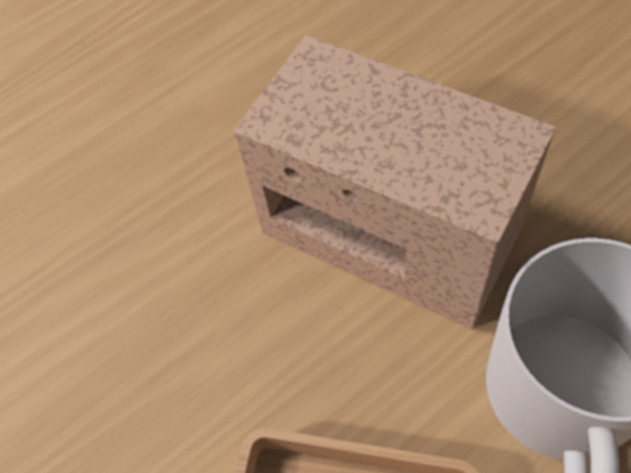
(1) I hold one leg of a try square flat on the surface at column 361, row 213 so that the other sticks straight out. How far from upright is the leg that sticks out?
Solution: 90 deg
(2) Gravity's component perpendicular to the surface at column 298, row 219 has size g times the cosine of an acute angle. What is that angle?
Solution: 0 deg
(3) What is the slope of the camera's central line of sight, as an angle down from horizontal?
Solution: 59 deg
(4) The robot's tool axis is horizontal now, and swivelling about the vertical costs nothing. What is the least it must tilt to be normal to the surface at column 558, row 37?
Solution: 90 deg
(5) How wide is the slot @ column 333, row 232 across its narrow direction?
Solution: 30 millimetres
